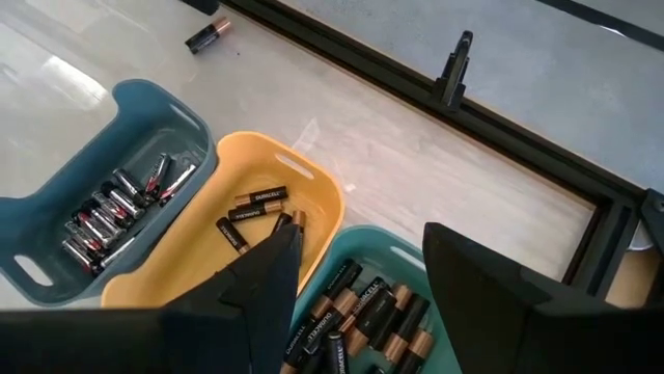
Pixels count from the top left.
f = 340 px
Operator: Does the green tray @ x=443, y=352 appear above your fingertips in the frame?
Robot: No.
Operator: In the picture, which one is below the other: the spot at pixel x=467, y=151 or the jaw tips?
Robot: In the picture, the jaw tips are below the spot at pixel x=467, y=151.
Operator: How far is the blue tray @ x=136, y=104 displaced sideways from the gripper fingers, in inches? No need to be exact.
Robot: My estimate is 7 in left.
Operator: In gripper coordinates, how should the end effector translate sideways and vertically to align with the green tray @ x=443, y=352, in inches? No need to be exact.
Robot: It's 3 in right and 5 in down.
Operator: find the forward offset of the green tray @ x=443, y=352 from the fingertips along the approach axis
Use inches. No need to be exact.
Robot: Still 3 in.
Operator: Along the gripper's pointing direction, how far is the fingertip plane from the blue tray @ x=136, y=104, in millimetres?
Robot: Around 179 mm forward.
